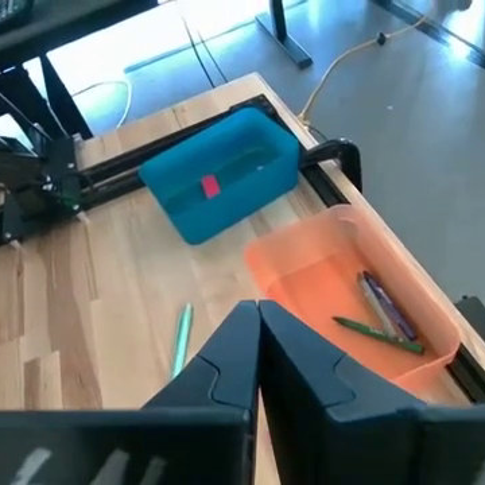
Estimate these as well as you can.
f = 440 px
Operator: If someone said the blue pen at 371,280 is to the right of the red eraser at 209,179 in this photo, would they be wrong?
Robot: No.
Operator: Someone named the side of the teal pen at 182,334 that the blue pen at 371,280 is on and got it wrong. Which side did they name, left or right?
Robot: Left.
